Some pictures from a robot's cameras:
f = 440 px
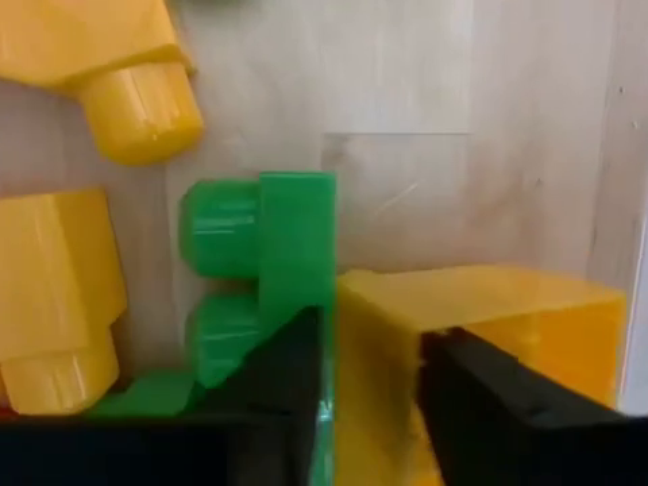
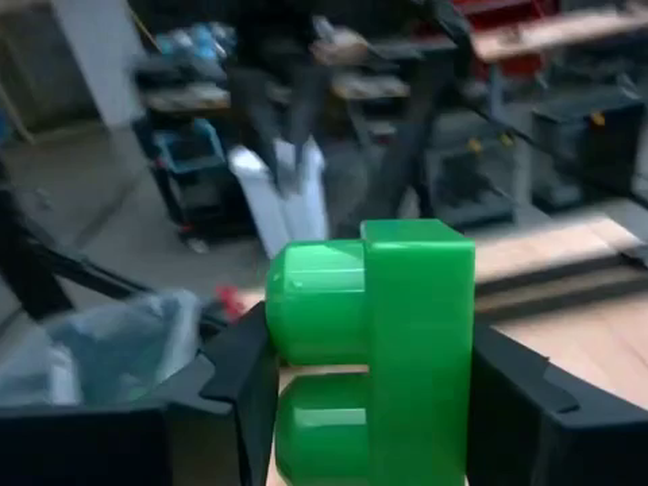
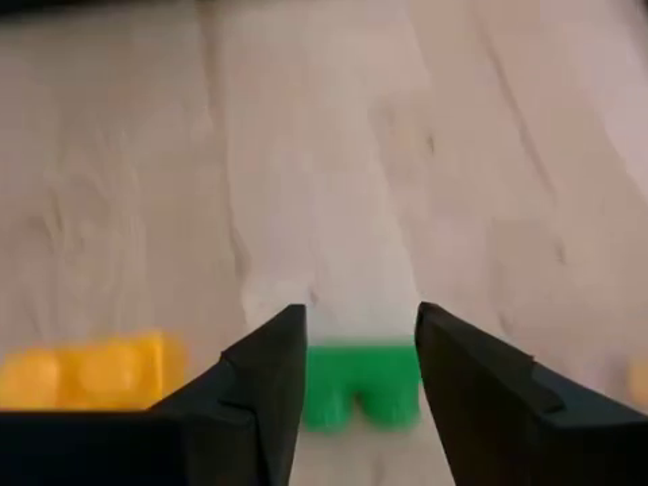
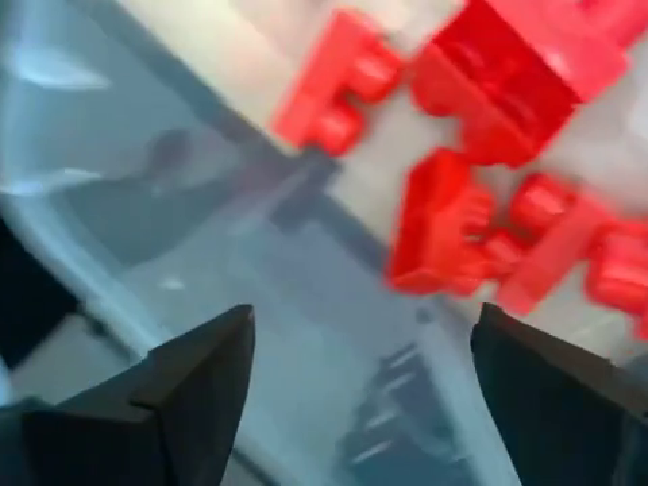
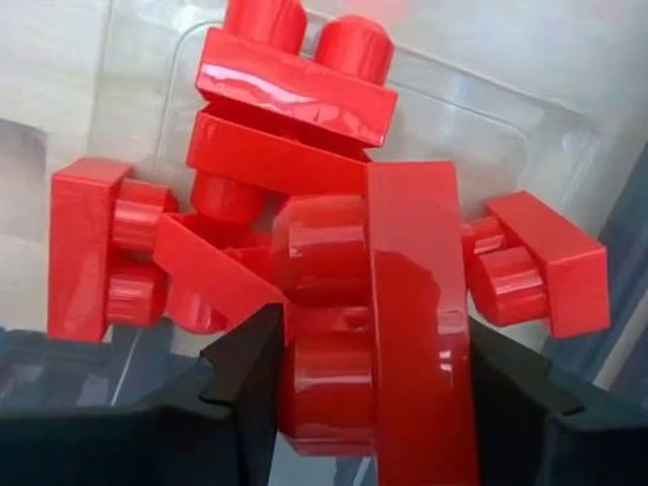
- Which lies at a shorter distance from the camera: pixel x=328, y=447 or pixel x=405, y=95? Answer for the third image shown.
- The nearer one is pixel x=328, y=447.
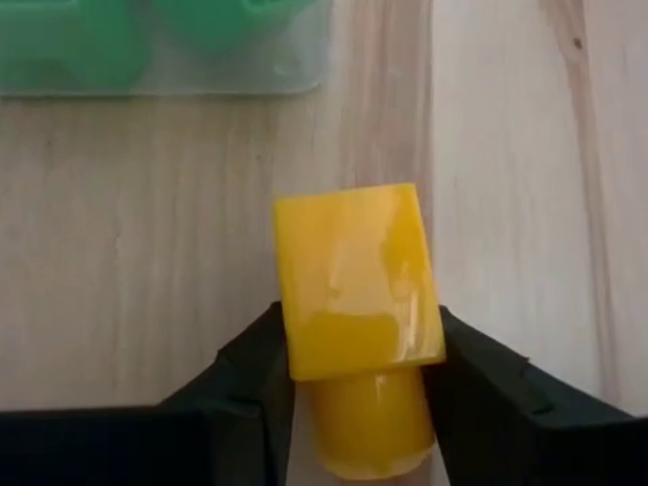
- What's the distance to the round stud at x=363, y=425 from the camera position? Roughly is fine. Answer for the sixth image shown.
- That's 8 centimeters.
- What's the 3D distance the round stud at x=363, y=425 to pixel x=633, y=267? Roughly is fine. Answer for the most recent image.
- About 9 centimeters.
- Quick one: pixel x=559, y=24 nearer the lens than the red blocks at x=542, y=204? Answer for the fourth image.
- yep
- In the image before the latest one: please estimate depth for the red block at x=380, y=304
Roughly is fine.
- That's 8 centimeters.
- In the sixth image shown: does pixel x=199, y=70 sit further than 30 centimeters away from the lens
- nope
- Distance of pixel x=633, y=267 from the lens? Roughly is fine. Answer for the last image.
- I'd estimate 12 centimeters.
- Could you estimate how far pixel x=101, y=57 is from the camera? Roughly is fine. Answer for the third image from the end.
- Estimated at 28 centimeters.
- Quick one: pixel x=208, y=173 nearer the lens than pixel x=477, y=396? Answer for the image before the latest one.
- nope
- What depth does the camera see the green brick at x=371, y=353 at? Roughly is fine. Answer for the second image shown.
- The green brick at x=371, y=353 sits about 8 centimeters away.
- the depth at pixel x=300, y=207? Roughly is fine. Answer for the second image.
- Its depth is about 221 centimeters.
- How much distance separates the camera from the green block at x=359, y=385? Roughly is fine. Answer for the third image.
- Somewhere near 20 centimeters.
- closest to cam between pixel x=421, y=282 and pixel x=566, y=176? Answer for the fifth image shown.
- Pixel x=421, y=282.
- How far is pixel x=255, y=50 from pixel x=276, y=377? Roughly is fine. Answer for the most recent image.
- I'd say 10 centimeters.
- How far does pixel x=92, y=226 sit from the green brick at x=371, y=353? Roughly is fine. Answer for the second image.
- Around 353 centimeters.
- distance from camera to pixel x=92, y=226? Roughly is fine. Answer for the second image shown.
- 317 centimeters or so.
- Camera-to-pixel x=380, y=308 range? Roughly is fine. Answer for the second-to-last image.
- Its depth is about 8 centimeters.
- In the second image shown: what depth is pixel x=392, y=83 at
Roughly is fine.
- Estimated at 30 centimeters.
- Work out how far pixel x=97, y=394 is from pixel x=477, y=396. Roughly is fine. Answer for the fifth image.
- I'd say 20 centimeters.
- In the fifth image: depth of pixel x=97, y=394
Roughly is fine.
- The camera is 22 centimeters from pixel x=97, y=394.
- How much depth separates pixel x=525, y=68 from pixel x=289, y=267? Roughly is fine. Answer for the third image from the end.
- Close to 13 centimeters.
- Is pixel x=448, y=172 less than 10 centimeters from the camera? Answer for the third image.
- nope
